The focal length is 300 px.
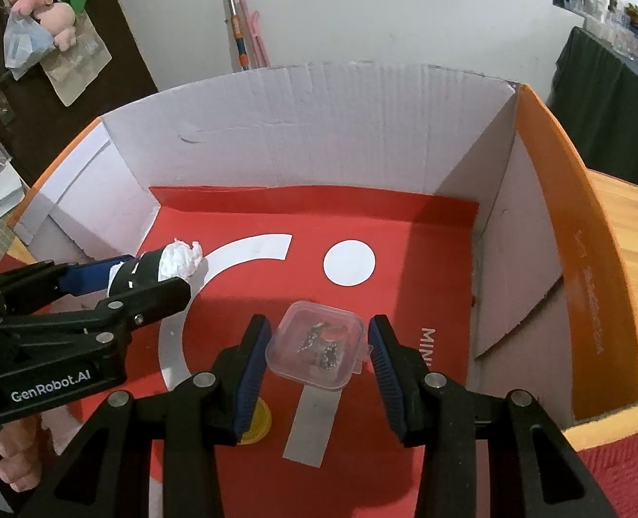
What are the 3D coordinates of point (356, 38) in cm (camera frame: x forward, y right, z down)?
(85.2, 13.8, -80.1)

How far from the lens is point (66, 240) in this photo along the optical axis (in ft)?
0.519

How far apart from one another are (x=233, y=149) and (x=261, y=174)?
0.026m

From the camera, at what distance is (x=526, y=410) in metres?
0.056

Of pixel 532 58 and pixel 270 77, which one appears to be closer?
pixel 270 77

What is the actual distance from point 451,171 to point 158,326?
0.211 meters

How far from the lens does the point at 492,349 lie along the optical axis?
124 millimetres

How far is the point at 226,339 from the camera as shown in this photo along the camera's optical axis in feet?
0.560

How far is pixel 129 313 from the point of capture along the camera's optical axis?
0.356 feet

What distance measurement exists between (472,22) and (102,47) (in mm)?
1497

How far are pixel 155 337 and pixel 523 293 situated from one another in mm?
215

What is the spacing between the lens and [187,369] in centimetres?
16.2

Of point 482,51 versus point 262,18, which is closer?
point 482,51

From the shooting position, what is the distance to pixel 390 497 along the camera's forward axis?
0.344 ft

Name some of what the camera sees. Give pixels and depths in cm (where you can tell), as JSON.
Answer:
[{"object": "cardboard box", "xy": [320, 133], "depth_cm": 15.2}, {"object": "clear plastic case", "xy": [318, 352]}]

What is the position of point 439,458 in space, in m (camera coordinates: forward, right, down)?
(0.047, 0.025, 0.041)

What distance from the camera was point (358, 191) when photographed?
0.584 ft

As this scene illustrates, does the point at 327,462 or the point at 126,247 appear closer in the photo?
the point at 327,462
